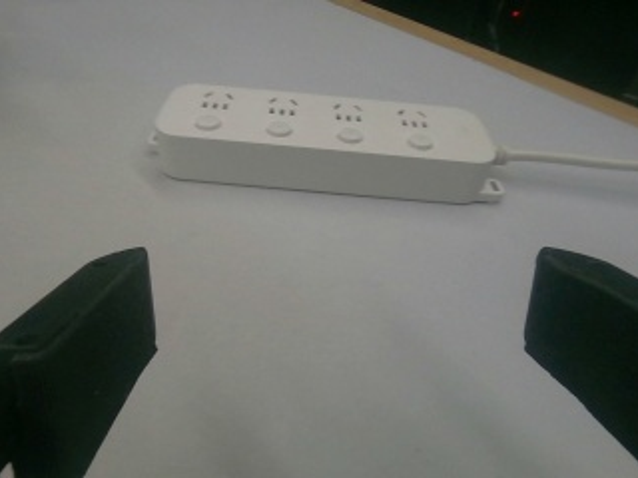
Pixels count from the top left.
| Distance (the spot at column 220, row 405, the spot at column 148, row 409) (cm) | 2.7 |
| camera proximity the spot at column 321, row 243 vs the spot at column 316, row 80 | spot at column 321, row 243 |
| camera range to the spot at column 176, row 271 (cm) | 20.9 |
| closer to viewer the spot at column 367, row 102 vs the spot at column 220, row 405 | spot at column 220, row 405 |
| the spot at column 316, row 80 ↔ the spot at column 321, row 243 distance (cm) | 20.6 |
